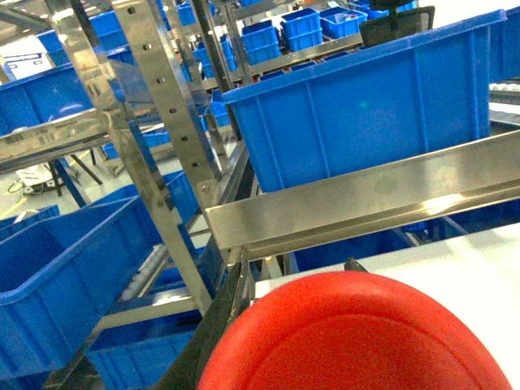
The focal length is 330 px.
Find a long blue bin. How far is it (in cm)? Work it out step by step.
Position in the image: (318, 122)
Edge pixels: (247, 145), (489, 74)
Apparent span = √((489 - 247)² + (145 - 74)²) = 252 px
Physical span ≈ 32.1 cm
Distance = focal length · physical span / apparent span = 330 · 32.1 / 252 = 42.0 cm
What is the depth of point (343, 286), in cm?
7.7
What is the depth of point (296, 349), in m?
0.072
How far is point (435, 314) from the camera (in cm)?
7.3
